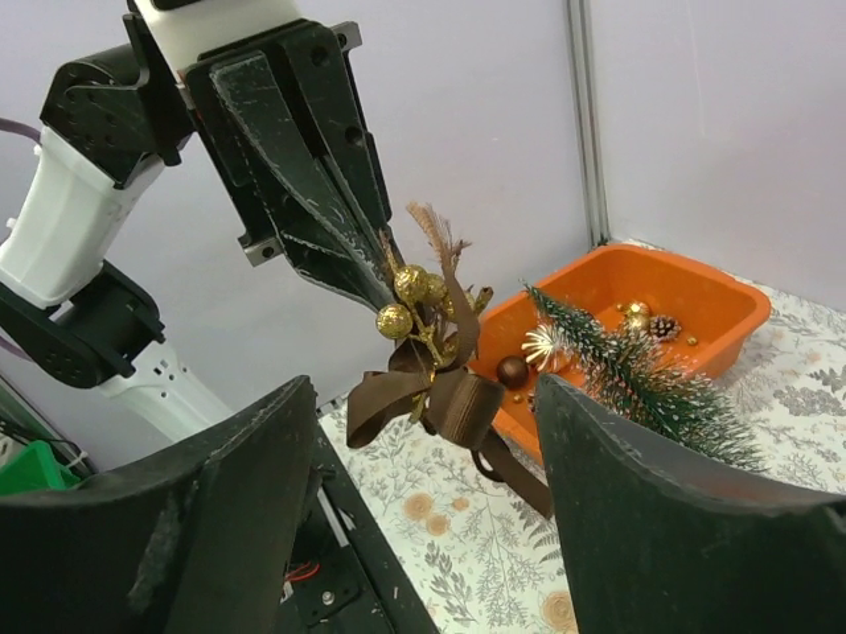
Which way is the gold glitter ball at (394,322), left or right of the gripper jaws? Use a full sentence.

The gold glitter ball at (394,322) lies to the gripper's left.

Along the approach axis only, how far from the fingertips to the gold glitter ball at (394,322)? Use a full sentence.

The fingertips would come level with the gold glitter ball at (394,322) after a forward move of 0.043m.

